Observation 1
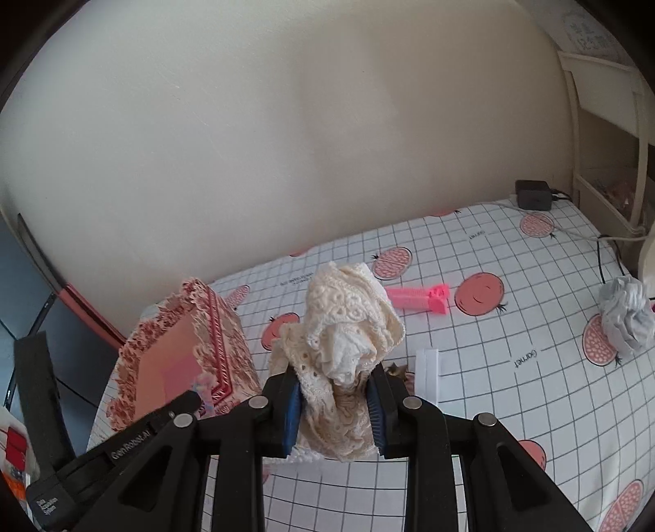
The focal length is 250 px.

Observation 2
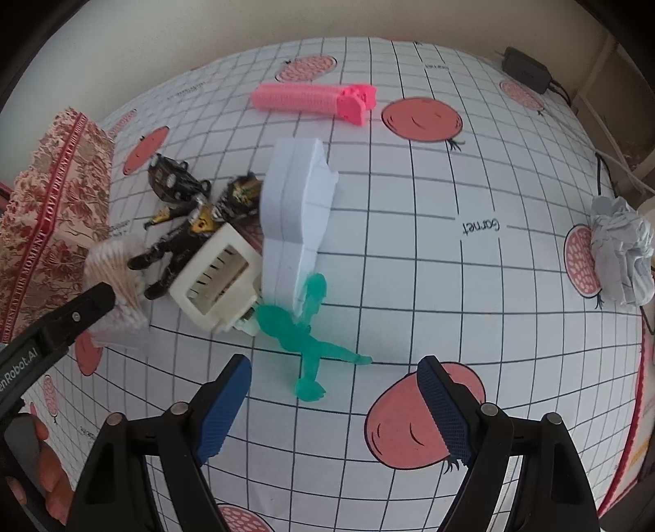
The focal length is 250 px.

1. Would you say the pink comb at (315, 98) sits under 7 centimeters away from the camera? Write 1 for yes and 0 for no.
0
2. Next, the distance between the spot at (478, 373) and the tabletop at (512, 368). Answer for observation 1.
~3.4 centimeters
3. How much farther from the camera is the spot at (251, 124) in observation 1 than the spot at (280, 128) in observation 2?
21.2 centimeters
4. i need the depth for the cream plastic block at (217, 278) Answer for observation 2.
~13.2 centimeters
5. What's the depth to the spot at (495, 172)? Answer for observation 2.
~13.0 centimeters
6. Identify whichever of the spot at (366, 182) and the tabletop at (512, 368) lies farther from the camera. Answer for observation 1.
the spot at (366, 182)
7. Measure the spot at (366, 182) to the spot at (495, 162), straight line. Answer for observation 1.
~26.6 centimeters
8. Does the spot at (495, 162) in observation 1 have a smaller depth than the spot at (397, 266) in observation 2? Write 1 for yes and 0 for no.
0
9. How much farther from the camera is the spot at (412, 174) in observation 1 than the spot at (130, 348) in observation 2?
29.5 centimeters
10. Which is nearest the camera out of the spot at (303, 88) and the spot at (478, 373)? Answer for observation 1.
the spot at (478, 373)
